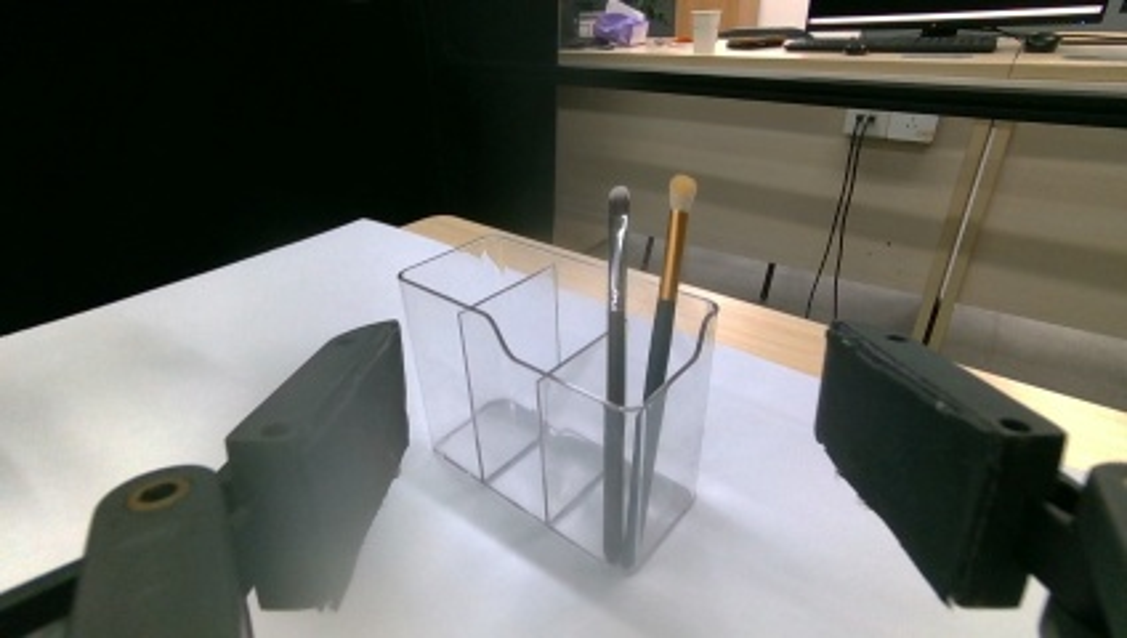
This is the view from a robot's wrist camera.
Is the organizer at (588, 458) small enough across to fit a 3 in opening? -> no
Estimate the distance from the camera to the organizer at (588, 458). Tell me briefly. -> The depth is 8.4 in.
